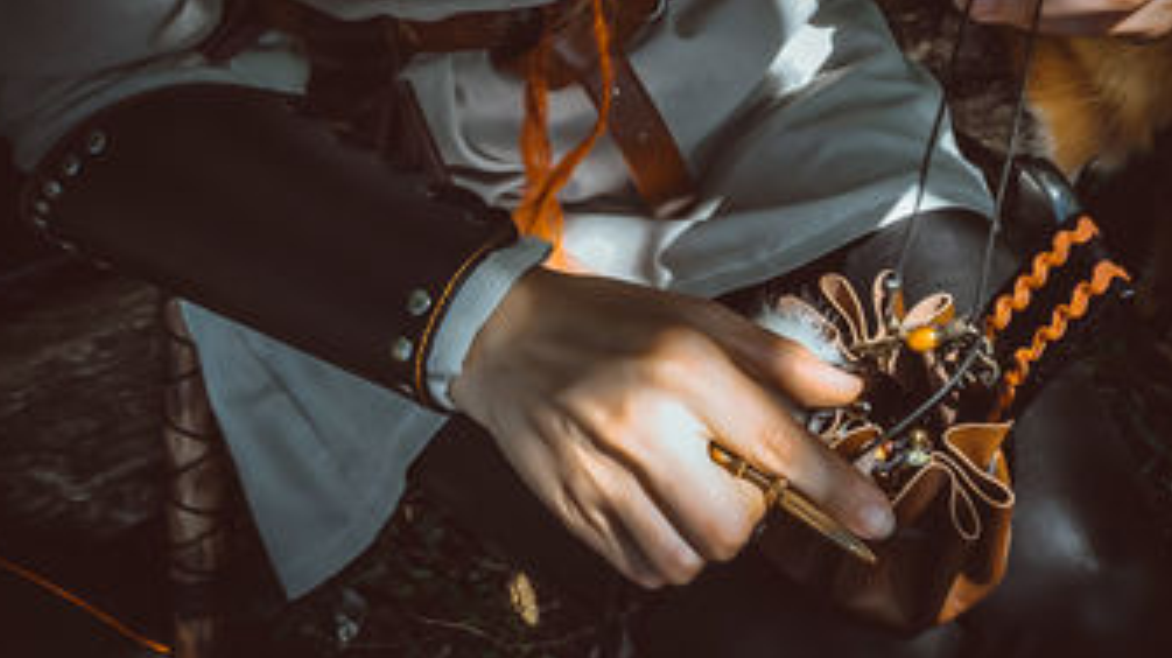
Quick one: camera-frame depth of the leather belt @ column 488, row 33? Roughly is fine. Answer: 48cm
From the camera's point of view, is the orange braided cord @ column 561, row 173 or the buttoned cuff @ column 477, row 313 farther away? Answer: the orange braided cord
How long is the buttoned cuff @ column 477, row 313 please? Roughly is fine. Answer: 7cm
